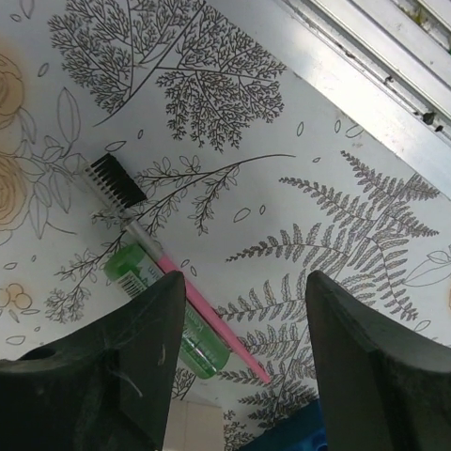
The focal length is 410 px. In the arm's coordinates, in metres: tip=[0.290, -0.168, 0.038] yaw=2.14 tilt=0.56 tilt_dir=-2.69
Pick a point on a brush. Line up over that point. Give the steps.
Brush: pixel (115, 185)
Where the gripper would land: (239, 246)
Offset right in the picture ≈ -0.051 m
Offset up in the picture ≈ 0.030 m
Picture right, in the arm's axes = (cos(yaw), sin(yaw)) = (cos(2.14), sin(2.14)) = (-0.539, 0.842)
Picture up, in the arm's axes = (-sin(yaw), cos(yaw)) = (-0.842, -0.539)
Move = offset right × picture right + offset up × picture up = -0.051 × (-0.539, 0.842) + 0.030 × (-0.842, -0.539) = (0.002, -0.059) m
Target = tip + move = (0.290, -0.168) + (0.002, -0.059) = (0.292, -0.227) m
Distance to move = √(0.002² + (-0.059)²) = 0.059 m
Lined up to begin with (within 0.02 m)? 0.059 ≥ 0.02, so no
